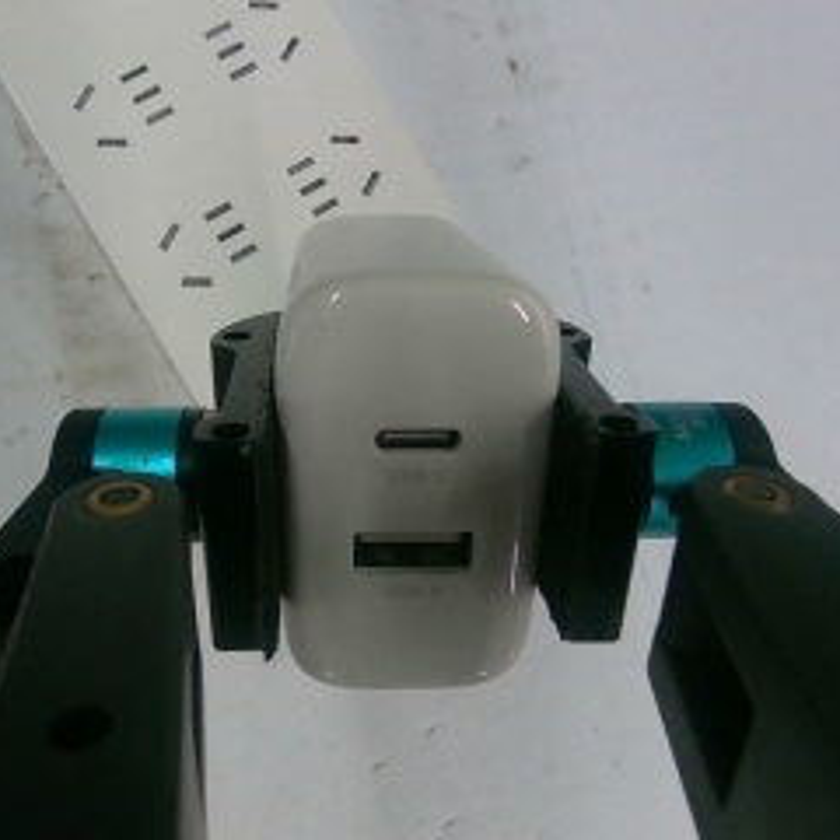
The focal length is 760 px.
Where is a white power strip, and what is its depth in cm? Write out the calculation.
Pixel: (215, 127)
Edge pixels: (77, 204), (346, 39)
Apparent size = √((346 − 77)² + (204 − 39)²) = 316 px
Physical size ≈ 8.4 cm
Depth = focal length × physical size ÷ apparent size = 760 × 8.4 ÷ 316 = 20.2 cm
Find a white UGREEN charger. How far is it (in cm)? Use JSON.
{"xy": [418, 337], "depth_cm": 8.4}
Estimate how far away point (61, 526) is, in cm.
7.0
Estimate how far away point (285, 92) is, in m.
0.20
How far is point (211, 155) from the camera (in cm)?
19.9
